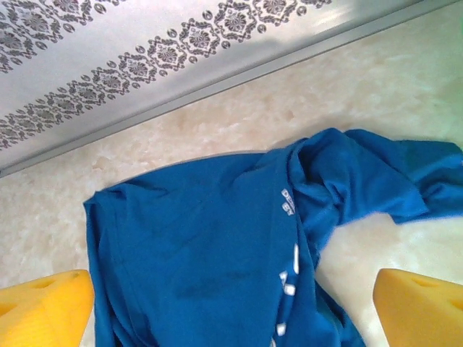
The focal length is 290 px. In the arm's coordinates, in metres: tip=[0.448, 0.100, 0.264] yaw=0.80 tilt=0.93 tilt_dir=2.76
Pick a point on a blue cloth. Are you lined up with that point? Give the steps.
Blue cloth: at (205, 246)
Where the gripper would land, going straight down: (338, 289)
Error right in the image ≈ -0.158 m
Error up in the image ≈ 0.055 m
Image right, in the arm's axes = (cos(yaw), sin(yaw)) = (cos(0.80), sin(0.80)) = (0.697, 0.717)
Image up, in the arm's axes = (-sin(yaw), cos(yaw)) = (-0.717, 0.697)
Move = error right × image right + error up × image up = -0.158 × (0.697, 0.717) + 0.055 × (-0.717, 0.697) = (-0.150, -0.075) m
Goal = tip + move = (0.448, 0.100) + (-0.150, -0.075) = (0.298, 0.025) m
Length of the move = √((-0.150)² + (-0.075)²) = 0.168 m
Lined up (within 0.02 m)? 0.168 ≥ 0.02, so no
